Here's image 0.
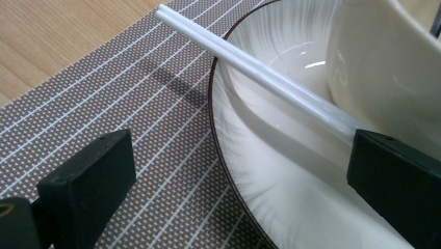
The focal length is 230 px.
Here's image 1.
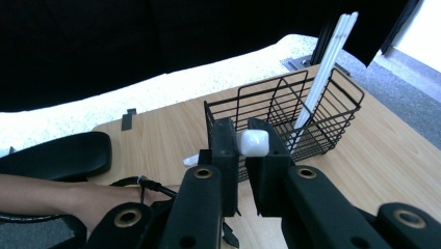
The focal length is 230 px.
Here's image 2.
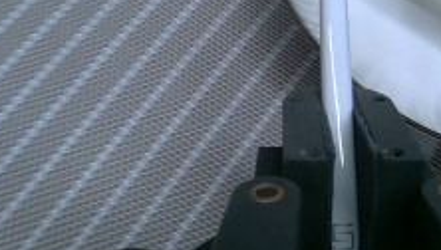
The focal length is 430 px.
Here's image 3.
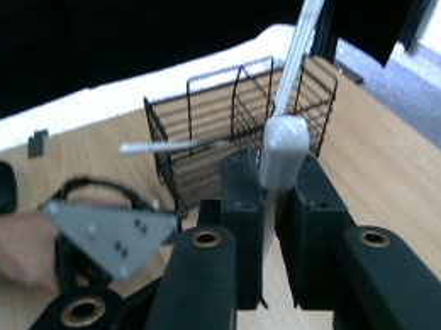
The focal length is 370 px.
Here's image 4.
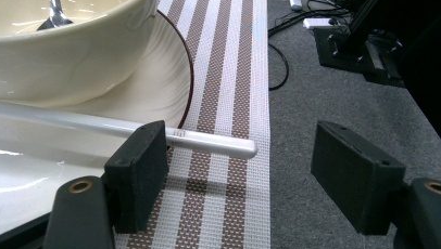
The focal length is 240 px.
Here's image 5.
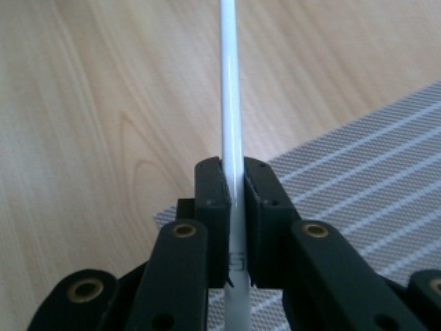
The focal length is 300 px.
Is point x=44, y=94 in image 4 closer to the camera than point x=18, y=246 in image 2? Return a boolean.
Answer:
True
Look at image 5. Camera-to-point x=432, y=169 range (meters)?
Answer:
0.169 metres.
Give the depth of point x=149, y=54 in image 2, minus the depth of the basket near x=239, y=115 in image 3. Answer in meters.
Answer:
-0.405 metres.
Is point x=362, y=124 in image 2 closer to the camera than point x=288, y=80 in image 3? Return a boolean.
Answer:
True
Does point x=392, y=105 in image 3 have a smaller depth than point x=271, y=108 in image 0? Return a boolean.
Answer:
False
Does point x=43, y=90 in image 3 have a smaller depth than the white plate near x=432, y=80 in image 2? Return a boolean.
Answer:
False
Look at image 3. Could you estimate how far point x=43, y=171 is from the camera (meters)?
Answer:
0.507 metres.
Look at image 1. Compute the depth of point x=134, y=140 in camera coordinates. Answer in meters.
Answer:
0.441 metres.
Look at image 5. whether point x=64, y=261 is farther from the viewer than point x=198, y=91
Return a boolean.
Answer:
False
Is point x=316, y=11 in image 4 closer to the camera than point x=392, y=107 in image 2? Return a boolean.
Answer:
False
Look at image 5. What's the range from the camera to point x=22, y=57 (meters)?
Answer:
0.179 metres.
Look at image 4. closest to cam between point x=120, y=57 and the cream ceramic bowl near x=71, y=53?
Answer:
The cream ceramic bowl near x=71, y=53.
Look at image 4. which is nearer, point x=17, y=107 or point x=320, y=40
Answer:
Point x=17, y=107.
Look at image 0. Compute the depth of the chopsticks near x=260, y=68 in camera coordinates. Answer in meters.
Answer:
0.103 metres.
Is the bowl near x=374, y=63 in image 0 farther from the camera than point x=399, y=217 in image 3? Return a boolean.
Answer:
False
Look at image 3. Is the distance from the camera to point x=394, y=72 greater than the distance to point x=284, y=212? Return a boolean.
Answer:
True
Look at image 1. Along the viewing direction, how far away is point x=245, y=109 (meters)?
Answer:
0.480 metres.
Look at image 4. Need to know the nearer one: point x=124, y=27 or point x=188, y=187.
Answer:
Point x=124, y=27.
